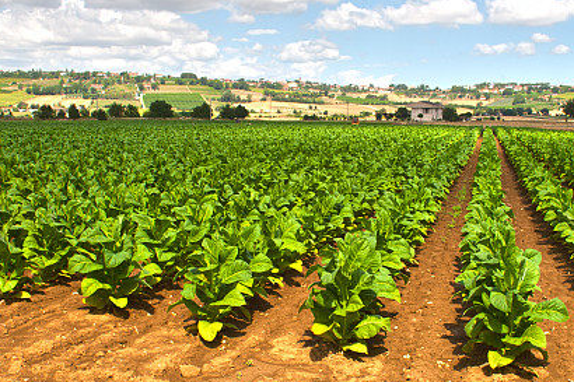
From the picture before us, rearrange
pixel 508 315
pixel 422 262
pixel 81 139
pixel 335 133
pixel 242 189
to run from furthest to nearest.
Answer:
pixel 335 133 > pixel 81 139 > pixel 242 189 > pixel 422 262 > pixel 508 315

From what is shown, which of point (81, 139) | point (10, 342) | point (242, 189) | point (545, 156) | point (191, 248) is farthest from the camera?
point (81, 139)

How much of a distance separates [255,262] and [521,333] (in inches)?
127

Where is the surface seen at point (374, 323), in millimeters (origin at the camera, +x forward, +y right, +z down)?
(5751, 1008, 1520)

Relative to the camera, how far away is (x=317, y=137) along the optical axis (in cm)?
3742

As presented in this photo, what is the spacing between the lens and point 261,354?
20.0ft

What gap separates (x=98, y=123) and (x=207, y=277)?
70.9 metres

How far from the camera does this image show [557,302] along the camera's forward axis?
5.18 m

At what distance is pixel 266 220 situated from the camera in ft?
27.8

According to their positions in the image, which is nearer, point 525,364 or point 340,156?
point 525,364

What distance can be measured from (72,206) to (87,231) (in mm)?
1612

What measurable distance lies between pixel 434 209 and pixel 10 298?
29.1ft

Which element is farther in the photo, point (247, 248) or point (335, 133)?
point (335, 133)

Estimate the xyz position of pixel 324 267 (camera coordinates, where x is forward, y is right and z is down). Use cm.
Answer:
(619, 47, 94)

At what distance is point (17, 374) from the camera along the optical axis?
225 inches

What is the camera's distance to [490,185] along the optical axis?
1441cm

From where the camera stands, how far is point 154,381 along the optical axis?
18.1ft

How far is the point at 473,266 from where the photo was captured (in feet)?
22.0

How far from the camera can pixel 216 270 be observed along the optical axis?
6.33m

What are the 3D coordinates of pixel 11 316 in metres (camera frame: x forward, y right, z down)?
(7.17, -3.65, 1.70)

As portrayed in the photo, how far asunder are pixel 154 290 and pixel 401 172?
1099 cm

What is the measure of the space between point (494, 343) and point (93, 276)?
16.8ft
